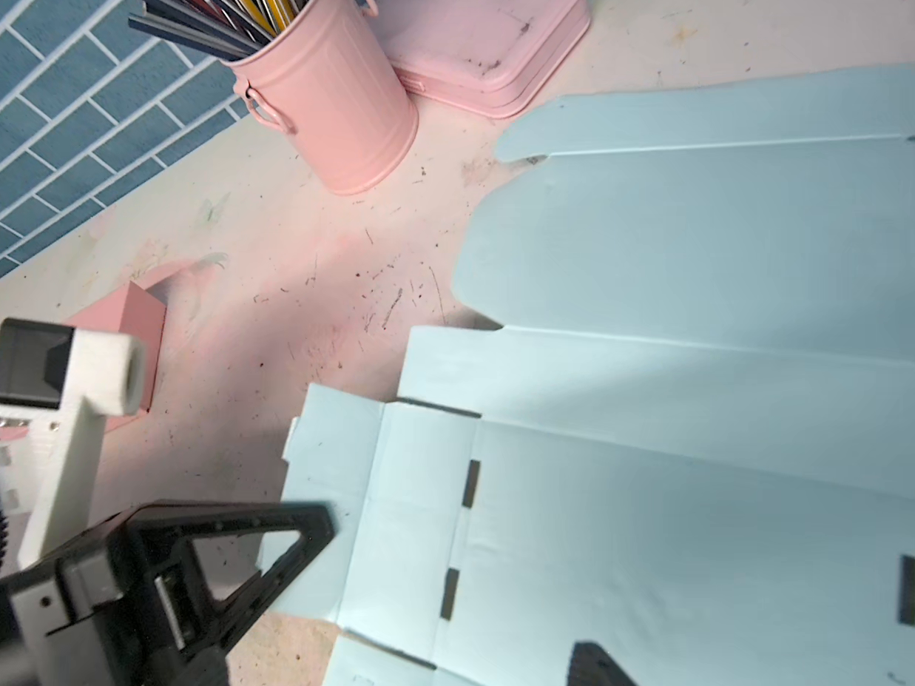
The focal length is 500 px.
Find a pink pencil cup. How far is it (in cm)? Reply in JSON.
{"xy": [322, 83], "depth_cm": 31.7}
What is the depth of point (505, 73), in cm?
31.3
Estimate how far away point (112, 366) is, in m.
0.19
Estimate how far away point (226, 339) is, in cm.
40.9
